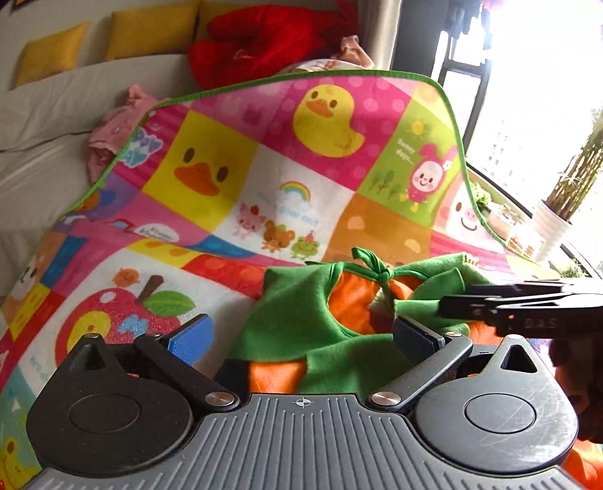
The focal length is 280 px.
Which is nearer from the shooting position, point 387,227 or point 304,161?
point 304,161

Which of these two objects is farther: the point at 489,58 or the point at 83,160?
the point at 489,58

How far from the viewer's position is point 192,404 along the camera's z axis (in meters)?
0.062

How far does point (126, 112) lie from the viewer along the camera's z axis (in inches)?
24.93

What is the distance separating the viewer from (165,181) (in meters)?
0.511

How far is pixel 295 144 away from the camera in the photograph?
44.6 cm

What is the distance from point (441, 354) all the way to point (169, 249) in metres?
0.308

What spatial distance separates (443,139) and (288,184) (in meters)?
0.301

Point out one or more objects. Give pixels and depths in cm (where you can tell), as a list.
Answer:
- colourful cartoon play mat (211, 176): 51.5 cm
- red plush (260, 41): 68.9 cm
- orange pumpkin costume (352, 301): 23.5 cm
- pink garment (112, 132): 59.4 cm
- white plant pot (554, 230)
- beige sofa (45, 112)

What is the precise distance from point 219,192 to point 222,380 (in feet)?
1.300

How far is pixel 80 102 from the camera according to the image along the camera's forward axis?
0.722m

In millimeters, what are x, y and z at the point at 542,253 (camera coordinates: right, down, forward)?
(1444, 30, 1233)

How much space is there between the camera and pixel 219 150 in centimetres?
49.9

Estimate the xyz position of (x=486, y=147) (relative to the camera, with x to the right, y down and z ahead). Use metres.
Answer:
(1.781, -0.979, 2.163)

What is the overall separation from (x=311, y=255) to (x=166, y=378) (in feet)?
1.396

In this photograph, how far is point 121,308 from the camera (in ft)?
0.714

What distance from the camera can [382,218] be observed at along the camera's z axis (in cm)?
52.2

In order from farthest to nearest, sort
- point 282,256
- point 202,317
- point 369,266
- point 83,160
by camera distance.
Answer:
point 83,160, point 282,256, point 369,266, point 202,317
